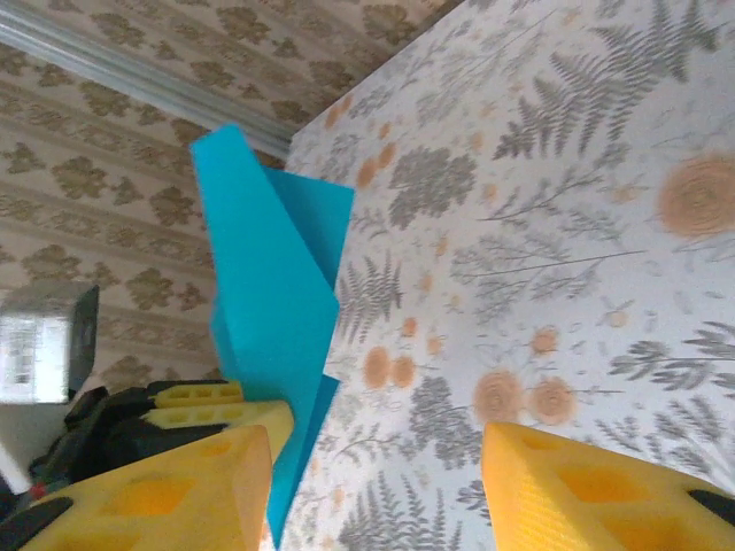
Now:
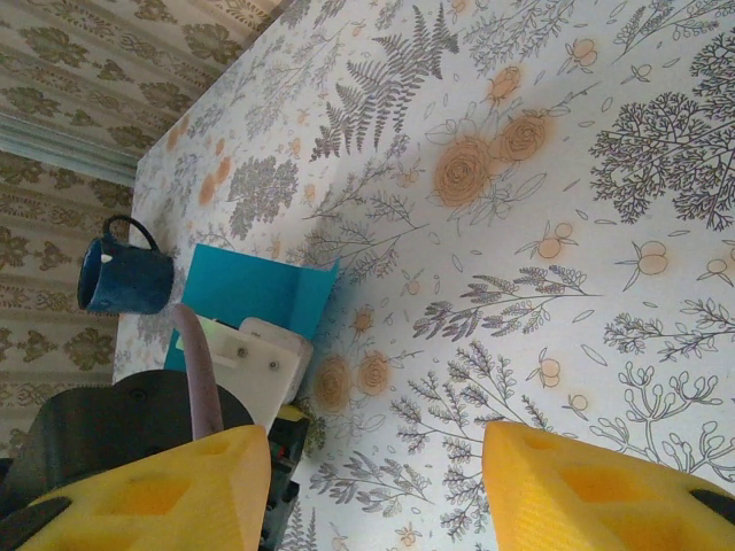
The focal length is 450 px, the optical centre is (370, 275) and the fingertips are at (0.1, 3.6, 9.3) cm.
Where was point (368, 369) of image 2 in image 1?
[544, 394]
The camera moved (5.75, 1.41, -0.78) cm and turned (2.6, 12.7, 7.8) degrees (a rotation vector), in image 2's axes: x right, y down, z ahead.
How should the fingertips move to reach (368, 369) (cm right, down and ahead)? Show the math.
Match in image 1: (544, 394)
Lens distortion: small
With the camera's turn undone = (544, 394) rotated by (-2.6, -12.7, -7.8) degrees = (453, 391)
Shift in x = 453 - 368 = 85 px
Pixels from centre = 453 - 370 = 83 px
Depth = (focal length * move right - pixels from centre * move ahead) / shift = (450 * 5.75 - 83 * (-0.78)) / 85 = (2587.5 - (-64.74)) / 85 = 2652.24 / 85 = 31.2 cm
Right of the camera = (x - centre x) * depth / focal length = (368 - 370) * 31.2 / 450 = -0.1 cm
Down from the camera = (y - centre y) * depth / focal length = (369 - 275) * 31.2 / 450 = 6.5 cm
Offset = (right, down, depth) - fingertips = (-0.1, 6.5, 31.2) - (0.1, 3.6, 9.3) = (-0.2, 2.9, 21.9) cm
Between the fingers? no
